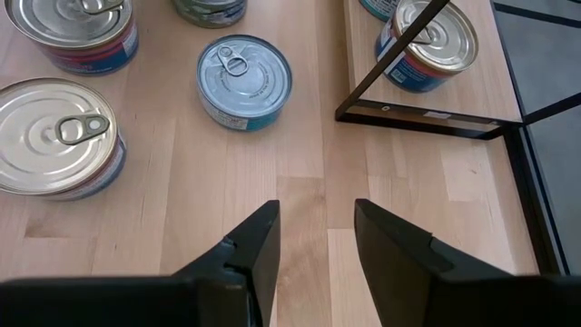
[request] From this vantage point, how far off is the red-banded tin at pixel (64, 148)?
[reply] Roughly 203 mm.
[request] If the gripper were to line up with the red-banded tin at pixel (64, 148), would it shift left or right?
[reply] Left.
